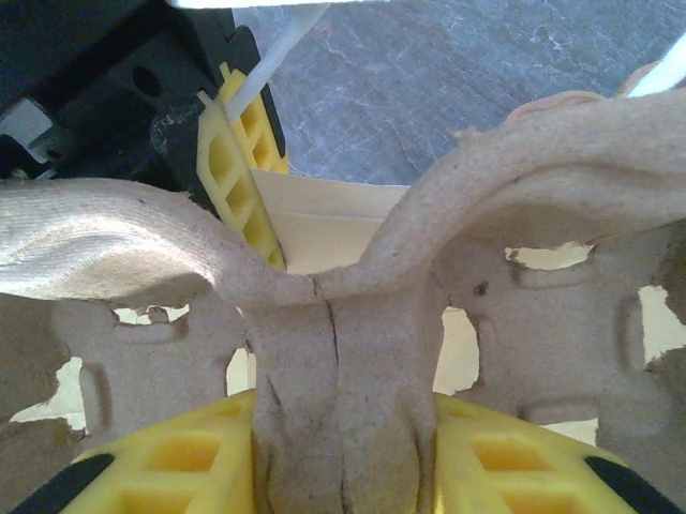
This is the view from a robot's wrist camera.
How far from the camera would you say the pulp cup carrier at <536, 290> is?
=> around 86 millimeters
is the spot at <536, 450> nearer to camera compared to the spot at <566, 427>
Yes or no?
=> yes
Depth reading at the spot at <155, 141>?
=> around 79 millimeters
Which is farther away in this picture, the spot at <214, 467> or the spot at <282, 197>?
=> the spot at <282, 197>
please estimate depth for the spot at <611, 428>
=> around 90 millimeters
